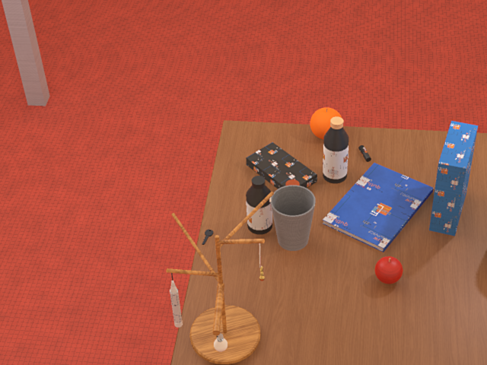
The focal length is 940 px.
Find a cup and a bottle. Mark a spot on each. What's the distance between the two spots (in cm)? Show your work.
Cup: pixel (293, 225), depth ≈ 184.3 cm
Bottle: pixel (335, 152), depth ≈ 219.9 cm
Gap across the image ≈ 19.6 cm
Depth gap = 219.9 − 184.3 = 35.6 cm
Total distance = √(gap across the image² + depth gap²) = √(19.6² + 35.6²) = 40.6 cm
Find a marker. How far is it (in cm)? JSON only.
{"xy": [176, 305], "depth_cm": 182.7}
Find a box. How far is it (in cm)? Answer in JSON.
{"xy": [280, 166], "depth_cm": 228.1}
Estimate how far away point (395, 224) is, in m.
2.143
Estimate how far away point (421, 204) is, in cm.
220.0
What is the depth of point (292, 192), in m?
1.894
